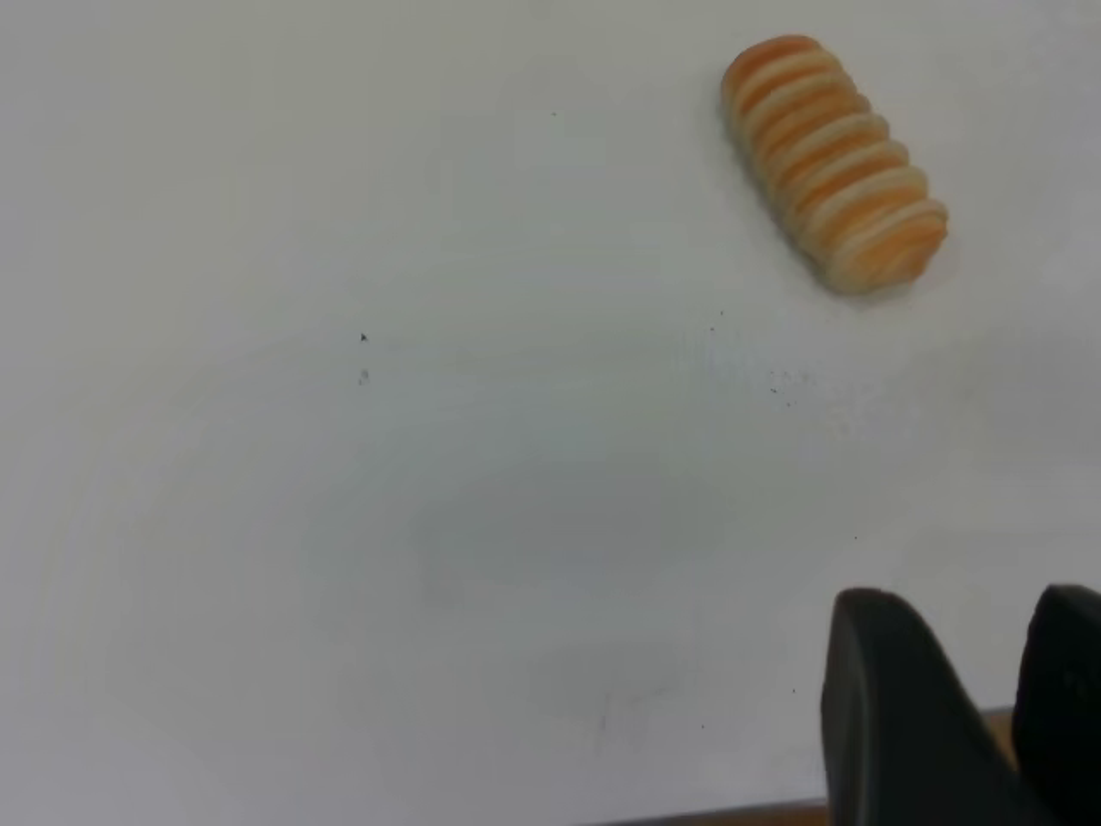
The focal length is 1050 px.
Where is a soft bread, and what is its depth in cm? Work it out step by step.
Position in the image: (835, 162)
Opposite edges: (742, 54), (913, 281)
Apparent span = sqrt((913 - 742)^2 + (281 - 54)^2) = 284 px
Actual span ≈ 14.3 cm
Depth = focal length * actual span / apparent span = 1050 * 14.3 / 284 = 52.9 cm
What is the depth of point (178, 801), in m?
0.410
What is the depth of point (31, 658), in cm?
43.9
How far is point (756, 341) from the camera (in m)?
0.489
